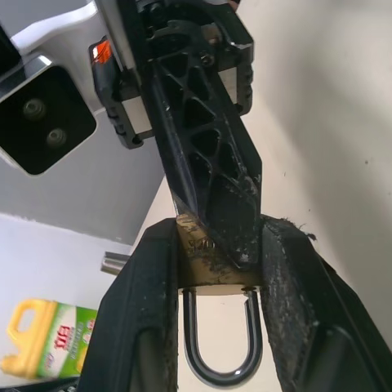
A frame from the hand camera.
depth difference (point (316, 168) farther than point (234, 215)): 5 inches.
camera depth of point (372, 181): 7 inches.
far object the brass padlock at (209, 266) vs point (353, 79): Point (353, 79).
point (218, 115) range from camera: 4 inches.
